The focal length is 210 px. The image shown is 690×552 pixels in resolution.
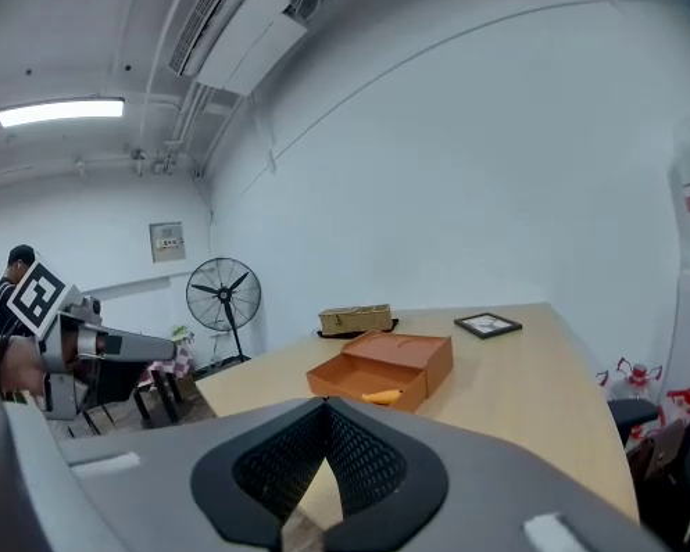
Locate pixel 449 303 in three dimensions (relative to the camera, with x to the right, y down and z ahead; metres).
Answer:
(0.515, 0.126, 0.976)

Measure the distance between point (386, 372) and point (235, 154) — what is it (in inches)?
111.01

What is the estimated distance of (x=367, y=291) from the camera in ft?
4.19

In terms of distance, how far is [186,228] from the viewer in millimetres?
2682

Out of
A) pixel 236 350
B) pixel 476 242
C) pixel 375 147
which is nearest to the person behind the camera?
pixel 476 242

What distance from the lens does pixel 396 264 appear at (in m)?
1.14

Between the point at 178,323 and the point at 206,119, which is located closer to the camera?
the point at 206,119

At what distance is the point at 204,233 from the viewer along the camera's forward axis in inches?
113.95

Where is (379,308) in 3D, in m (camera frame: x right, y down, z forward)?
(0.154, 0.142, 0.906)

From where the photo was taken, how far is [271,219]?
1.84 meters

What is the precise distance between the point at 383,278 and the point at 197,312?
1981mm

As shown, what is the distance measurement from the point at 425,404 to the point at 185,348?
2003 mm

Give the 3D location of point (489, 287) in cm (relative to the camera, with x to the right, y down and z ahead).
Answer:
(65.3, 4.2, 85.2)

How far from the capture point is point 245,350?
107.45 inches

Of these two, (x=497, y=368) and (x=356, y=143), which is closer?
(x=497, y=368)

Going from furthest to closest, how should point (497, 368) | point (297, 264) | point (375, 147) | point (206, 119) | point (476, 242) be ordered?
point (206, 119) > point (297, 264) > point (375, 147) > point (476, 242) > point (497, 368)

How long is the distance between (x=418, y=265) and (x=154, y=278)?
3.25m

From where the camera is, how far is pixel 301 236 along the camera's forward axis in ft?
5.26

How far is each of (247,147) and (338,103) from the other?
4.224ft

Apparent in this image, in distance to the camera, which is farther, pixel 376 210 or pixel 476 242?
pixel 376 210

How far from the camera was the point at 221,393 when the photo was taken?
1.587ft

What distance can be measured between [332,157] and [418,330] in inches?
47.42

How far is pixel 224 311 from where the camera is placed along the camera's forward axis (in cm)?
208.4
